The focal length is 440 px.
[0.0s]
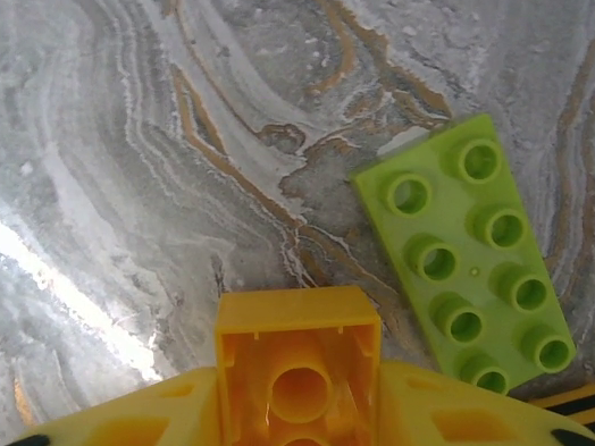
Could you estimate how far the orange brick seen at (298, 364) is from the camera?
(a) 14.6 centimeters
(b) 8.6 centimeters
(b) 8.6 centimeters
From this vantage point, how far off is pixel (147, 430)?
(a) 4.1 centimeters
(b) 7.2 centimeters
(b) 7.2 centimeters
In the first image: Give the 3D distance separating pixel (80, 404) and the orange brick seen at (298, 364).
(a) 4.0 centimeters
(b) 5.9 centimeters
(b) 5.9 centimeters
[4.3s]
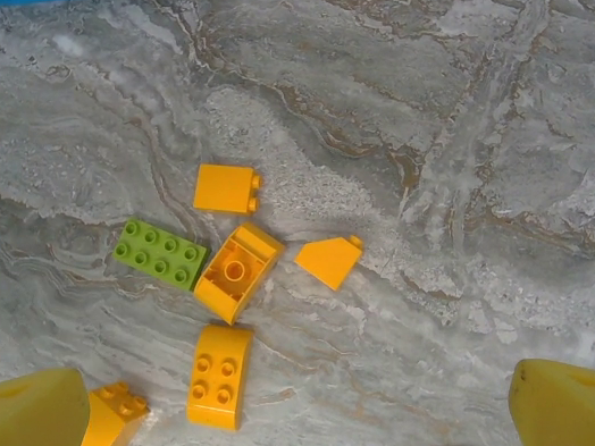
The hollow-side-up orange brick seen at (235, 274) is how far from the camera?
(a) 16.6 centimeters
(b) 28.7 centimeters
(b) 28.7 centimeters
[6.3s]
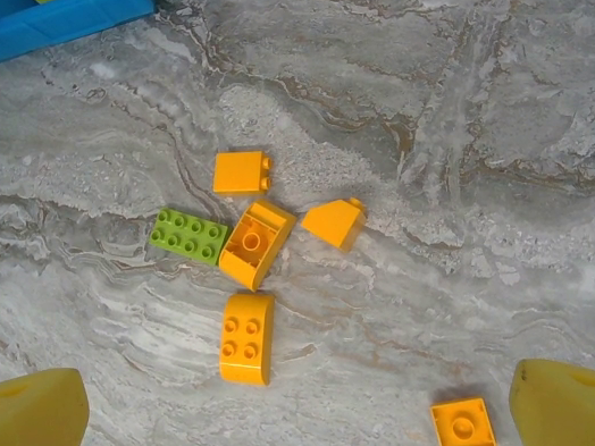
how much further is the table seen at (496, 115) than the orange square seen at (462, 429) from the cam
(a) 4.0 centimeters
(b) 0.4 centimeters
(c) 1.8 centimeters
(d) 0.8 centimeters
(a) 4.0 centimeters
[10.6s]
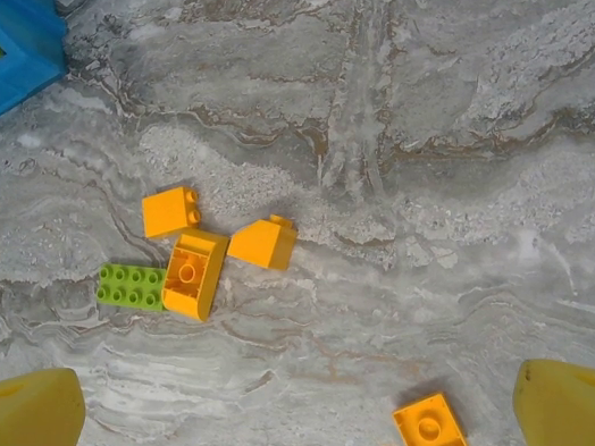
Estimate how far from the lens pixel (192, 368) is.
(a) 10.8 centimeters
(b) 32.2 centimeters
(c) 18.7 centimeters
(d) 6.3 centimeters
(b) 32.2 centimeters
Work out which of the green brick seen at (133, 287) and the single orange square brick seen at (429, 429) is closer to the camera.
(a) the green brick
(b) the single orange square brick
(b) the single orange square brick
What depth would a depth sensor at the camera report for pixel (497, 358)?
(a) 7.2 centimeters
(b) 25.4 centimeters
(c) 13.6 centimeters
(b) 25.4 centimeters
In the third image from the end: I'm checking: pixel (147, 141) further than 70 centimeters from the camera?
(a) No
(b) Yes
(a) No
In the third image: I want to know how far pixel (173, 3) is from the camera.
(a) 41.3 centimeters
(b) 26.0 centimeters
(a) 41.3 centimeters
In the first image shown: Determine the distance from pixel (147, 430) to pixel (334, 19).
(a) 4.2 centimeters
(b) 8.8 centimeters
(b) 8.8 centimeters
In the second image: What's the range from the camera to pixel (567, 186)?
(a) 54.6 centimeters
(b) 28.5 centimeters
(b) 28.5 centimeters
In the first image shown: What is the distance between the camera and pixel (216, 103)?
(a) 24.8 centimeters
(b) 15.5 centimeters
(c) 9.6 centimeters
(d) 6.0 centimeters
(c) 9.6 centimeters
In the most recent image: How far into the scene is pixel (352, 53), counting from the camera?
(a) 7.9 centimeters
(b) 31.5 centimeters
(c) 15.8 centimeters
(b) 31.5 centimeters
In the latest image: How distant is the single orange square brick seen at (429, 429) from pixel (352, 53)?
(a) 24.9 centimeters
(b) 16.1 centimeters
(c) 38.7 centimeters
(a) 24.9 centimeters
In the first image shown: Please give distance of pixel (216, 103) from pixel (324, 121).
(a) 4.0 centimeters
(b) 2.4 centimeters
(b) 2.4 centimeters
